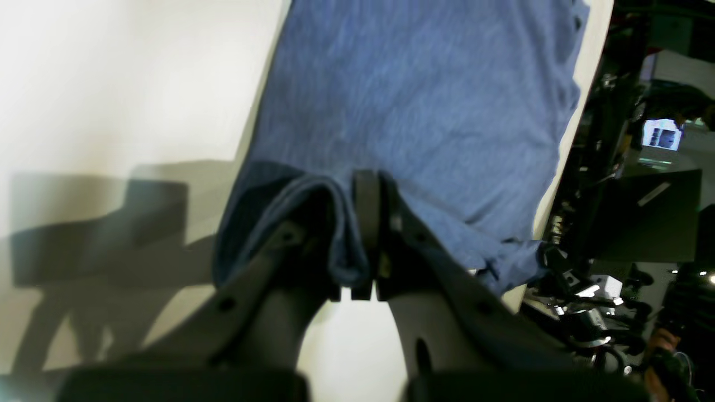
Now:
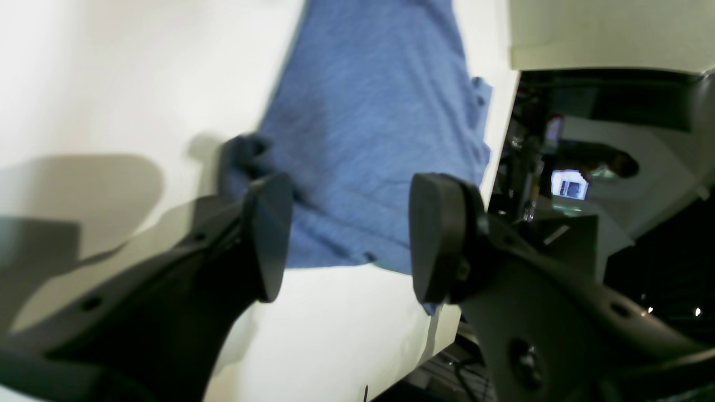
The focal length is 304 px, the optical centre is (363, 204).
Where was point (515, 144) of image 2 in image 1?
[606, 83]
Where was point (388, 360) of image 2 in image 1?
hidden
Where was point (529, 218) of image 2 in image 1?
[617, 174]
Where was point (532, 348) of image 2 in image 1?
on the gripper
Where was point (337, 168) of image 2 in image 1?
[387, 118]
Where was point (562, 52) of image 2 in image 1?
out of view
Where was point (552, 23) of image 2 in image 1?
out of view
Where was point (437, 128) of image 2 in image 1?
[518, 62]
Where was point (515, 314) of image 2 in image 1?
on the gripper
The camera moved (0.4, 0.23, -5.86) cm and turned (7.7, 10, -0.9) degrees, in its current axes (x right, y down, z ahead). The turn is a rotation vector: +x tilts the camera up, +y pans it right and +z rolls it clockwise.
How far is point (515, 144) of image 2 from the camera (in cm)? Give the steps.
In image 1: (606, 83)
Lens distortion: small
Corrected for the turn = (606, 83) rotated by (-7.7, -10, 0.9) degrees = (523, 141)
Disparity in x = 523 - 515 = 8 px, too small to triangulate
Depth by eye ≈ 99.9 cm
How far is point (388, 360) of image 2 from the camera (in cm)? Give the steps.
In image 1: hidden, so can't triangulate
Depth by eye ≈ 42.1 cm
